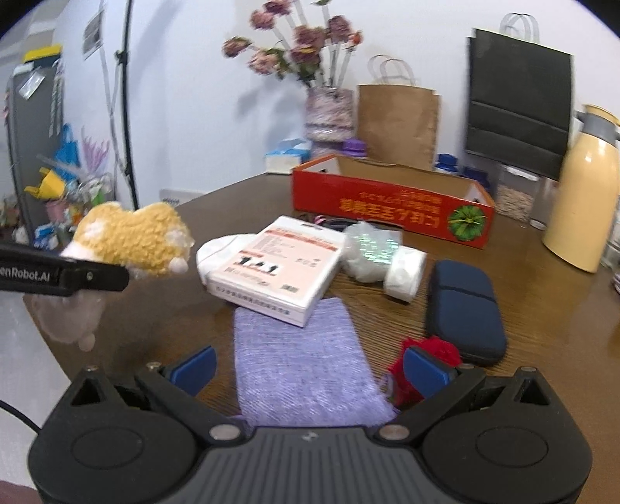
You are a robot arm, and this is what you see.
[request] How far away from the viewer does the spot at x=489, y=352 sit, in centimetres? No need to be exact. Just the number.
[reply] 19
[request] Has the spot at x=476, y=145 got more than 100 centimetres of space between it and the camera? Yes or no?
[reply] no
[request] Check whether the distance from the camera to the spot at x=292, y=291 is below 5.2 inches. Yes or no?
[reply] no
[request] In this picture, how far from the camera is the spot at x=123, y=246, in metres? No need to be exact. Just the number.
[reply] 0.17
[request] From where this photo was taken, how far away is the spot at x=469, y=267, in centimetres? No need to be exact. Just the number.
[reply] 29
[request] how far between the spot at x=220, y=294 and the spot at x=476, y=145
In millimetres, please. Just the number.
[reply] 617
